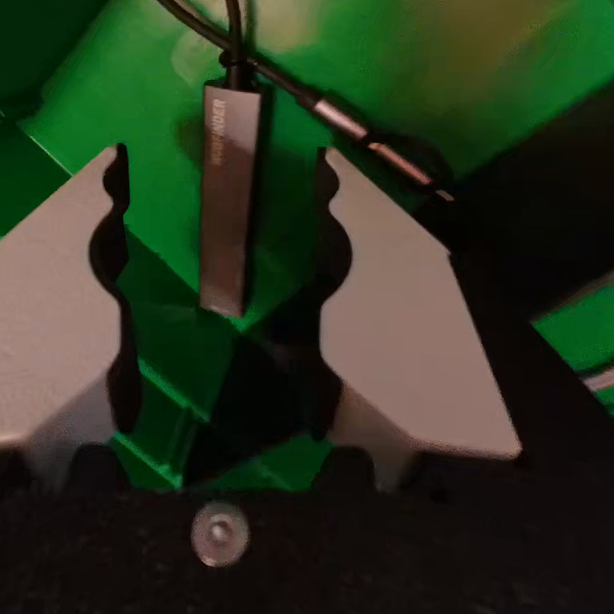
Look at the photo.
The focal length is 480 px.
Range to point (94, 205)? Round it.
4 inches, roughly.

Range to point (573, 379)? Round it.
3 inches, roughly.

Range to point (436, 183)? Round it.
6 inches, roughly.

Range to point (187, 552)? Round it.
2 inches, roughly.

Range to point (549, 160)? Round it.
6 inches, roughly.

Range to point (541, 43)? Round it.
6 inches, roughly.

